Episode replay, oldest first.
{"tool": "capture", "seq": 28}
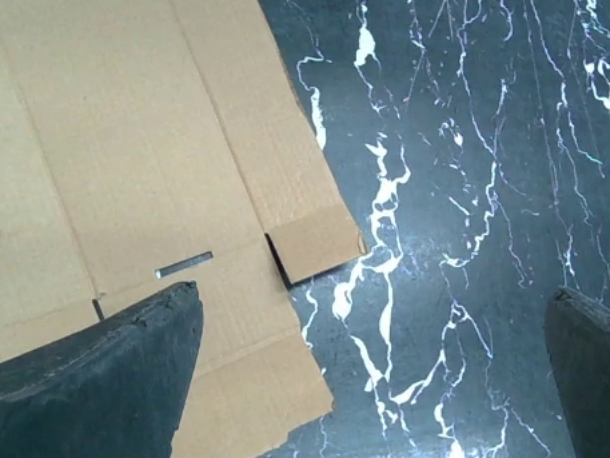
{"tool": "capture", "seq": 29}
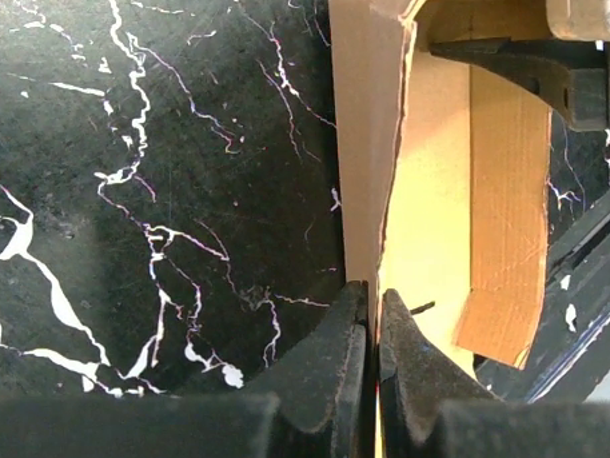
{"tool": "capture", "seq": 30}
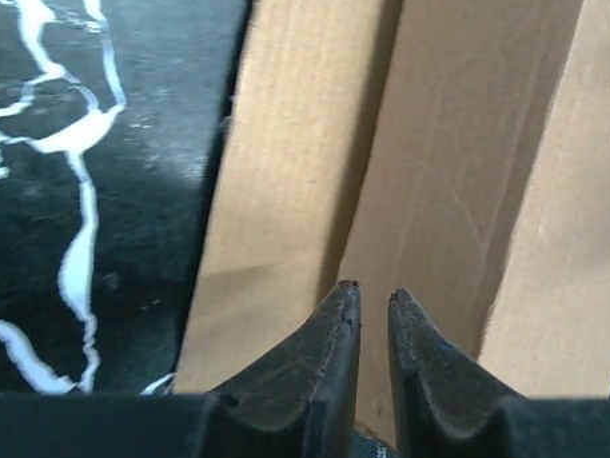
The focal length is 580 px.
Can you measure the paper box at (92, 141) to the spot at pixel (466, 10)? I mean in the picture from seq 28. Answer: 0.257 metres
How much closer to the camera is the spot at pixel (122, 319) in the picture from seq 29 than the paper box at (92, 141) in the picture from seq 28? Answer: 0.060 metres
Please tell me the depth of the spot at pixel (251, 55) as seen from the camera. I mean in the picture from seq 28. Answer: 0.349 metres
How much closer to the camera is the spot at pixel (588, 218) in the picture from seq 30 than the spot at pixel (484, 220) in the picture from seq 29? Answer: 0.169 metres
